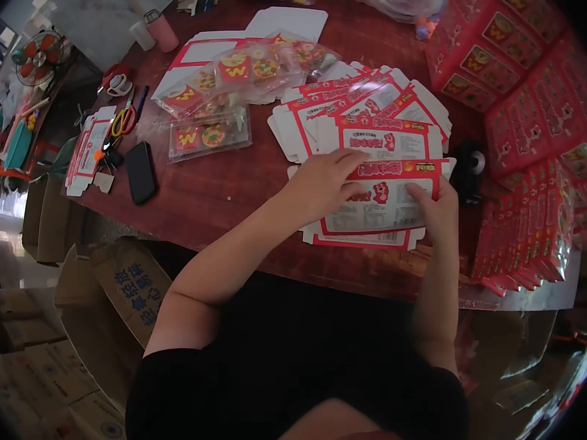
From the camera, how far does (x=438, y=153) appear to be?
405mm

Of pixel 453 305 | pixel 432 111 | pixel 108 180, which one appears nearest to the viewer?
pixel 453 305

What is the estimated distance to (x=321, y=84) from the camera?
433 millimetres

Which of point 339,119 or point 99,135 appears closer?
point 339,119

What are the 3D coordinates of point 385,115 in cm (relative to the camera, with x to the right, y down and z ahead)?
(19.3, -21.4, 40.5)

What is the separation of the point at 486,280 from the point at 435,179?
0.307 metres

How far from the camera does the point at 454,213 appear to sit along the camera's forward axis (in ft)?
0.930

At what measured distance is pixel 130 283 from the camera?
20.20 inches

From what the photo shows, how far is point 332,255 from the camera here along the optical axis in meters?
0.441

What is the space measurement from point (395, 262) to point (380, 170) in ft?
0.708

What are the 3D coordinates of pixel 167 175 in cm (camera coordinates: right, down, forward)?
(-30.4, -10.8, 47.7)

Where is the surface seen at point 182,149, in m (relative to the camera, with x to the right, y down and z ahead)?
(-0.257, -0.163, 0.459)

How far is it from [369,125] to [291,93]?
0.601ft

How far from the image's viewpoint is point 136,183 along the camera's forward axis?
1.513 ft

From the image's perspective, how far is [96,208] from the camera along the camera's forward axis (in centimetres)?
46.9

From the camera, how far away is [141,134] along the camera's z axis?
1.611 ft

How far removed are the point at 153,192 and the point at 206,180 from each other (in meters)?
0.145

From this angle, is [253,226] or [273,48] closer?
[253,226]

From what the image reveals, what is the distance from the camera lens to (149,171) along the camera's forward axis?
465mm

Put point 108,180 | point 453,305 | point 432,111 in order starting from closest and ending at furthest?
1. point 453,305
2. point 432,111
3. point 108,180

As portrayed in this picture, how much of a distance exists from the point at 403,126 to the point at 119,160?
28.55 inches

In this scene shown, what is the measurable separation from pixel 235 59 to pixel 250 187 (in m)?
0.328
